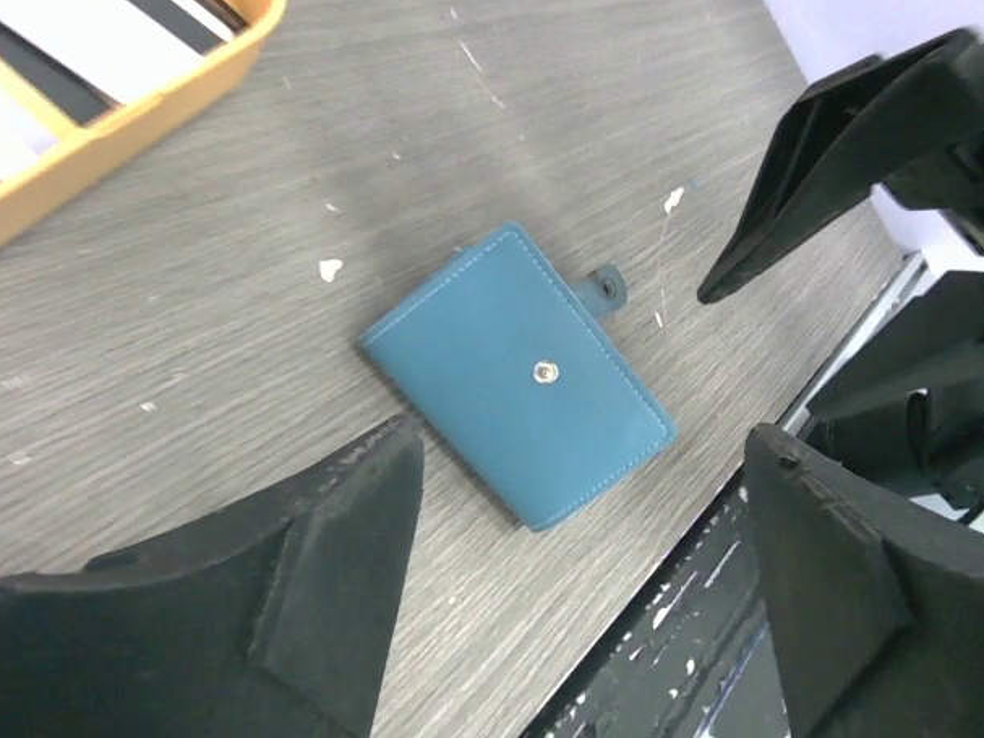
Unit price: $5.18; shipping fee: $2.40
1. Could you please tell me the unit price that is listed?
The unit price is $5.18.
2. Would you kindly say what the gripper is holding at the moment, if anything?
The gripper isn't holding anything.
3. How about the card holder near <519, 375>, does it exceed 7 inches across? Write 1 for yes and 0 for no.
0
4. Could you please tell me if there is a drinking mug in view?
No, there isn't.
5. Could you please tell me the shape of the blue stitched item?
Rectangular
